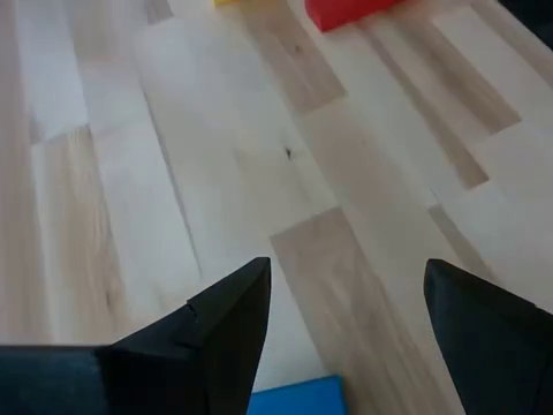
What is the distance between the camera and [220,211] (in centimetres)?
23.5

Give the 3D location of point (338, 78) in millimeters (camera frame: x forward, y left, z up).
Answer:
(264, -44, 92)

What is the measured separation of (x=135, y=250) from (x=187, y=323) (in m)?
0.180

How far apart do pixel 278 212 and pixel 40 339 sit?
150mm

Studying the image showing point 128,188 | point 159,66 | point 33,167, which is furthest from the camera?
point 159,66

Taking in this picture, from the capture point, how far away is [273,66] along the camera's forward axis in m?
0.281

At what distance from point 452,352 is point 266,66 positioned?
24.7cm

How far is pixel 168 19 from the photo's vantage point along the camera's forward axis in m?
0.327

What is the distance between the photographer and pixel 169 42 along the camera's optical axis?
12.35 inches

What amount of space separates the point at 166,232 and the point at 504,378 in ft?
0.668

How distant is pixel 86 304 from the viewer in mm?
225

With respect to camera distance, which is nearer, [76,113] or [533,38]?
[533,38]

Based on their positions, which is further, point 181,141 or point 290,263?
point 181,141

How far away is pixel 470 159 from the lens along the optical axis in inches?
8.52

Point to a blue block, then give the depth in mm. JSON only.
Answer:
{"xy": [297, 397], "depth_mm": 168}

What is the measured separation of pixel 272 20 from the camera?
304mm

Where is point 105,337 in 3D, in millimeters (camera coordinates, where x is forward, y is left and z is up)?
(214, 93, -71)

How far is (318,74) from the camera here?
26.9 centimetres
